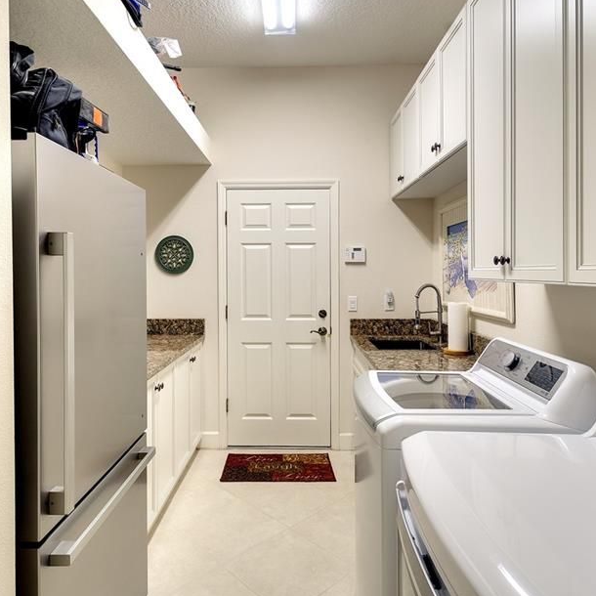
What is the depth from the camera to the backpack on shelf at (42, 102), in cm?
120.3
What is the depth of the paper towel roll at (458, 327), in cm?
261.1
